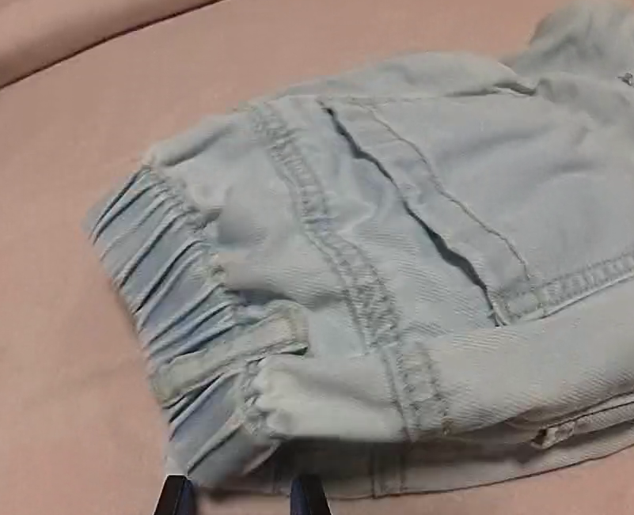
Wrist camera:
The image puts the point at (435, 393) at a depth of 3.8 inches.
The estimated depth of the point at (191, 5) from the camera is 16.4 inches.
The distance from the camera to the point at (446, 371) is 3.9 inches.
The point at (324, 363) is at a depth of 4.0 inches.
